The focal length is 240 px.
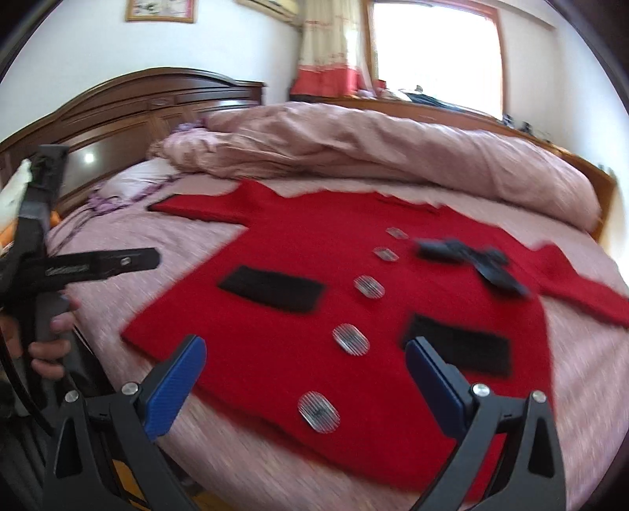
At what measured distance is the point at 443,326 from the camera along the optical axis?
19.2 cm

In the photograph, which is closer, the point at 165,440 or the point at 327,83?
the point at 165,440

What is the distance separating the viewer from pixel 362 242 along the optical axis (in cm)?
32.5

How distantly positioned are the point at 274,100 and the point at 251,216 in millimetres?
2249

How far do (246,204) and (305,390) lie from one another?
372mm

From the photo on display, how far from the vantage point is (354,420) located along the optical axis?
5.41 inches

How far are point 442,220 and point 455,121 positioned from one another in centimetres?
199.6

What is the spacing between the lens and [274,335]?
0.202m

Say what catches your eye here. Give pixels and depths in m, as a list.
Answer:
- dark carved wooden headboard (137, 106): 0.893 m
- rumpled pink duvet (393, 157): 0.514 m
- dark bow (469, 258): 0.272 m
- bed (118, 236): 0.424 m

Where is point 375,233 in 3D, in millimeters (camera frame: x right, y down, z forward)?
(109, -54, 349)

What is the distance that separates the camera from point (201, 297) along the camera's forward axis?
0.815 feet

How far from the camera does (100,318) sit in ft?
0.746

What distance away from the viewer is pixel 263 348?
0.624 ft

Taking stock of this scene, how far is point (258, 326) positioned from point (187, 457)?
134 millimetres

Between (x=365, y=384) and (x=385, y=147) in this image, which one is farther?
(x=385, y=147)

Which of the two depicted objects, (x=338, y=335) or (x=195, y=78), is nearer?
(x=338, y=335)

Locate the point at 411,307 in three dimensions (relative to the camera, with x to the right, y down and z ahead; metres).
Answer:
(0.107, 0.038, 0.219)

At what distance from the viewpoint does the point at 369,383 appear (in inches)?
6.27
